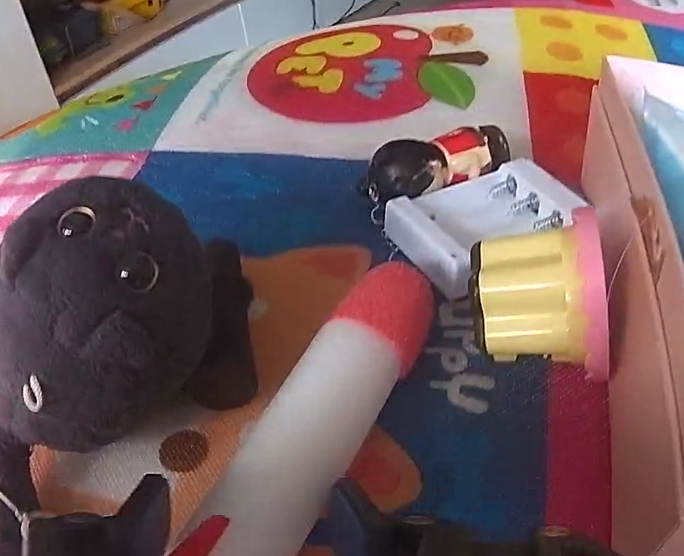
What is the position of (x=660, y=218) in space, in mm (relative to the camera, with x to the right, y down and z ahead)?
(89, -18, 156)

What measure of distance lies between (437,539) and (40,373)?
11.1 centimetres

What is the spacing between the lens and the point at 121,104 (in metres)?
0.37

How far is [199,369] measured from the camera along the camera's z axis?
0.20 metres

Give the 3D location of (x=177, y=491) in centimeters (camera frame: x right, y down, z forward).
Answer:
(-5.0, 6.6, 18.1)

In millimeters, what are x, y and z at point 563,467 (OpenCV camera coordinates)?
(70, 56, 178)

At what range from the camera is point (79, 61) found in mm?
1172

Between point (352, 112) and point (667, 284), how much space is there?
21.8cm

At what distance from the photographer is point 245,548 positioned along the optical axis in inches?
5.48

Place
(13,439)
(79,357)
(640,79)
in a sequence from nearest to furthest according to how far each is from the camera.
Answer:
1. (79,357)
2. (13,439)
3. (640,79)

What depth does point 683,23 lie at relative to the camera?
15.39 inches

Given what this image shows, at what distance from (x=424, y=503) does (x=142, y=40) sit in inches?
50.94

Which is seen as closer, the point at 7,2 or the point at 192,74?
the point at 192,74

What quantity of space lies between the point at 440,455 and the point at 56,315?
0.12 metres

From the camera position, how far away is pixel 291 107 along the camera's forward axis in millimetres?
337

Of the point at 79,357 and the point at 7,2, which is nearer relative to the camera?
the point at 79,357

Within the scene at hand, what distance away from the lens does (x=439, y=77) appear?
1.138 ft

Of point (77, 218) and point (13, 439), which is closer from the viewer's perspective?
point (77, 218)

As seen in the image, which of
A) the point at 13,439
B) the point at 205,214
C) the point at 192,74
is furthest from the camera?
the point at 192,74

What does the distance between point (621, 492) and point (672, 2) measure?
0.42 meters

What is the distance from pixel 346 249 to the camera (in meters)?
0.26

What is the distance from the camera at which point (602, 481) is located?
0.564ft

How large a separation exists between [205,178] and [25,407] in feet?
0.57
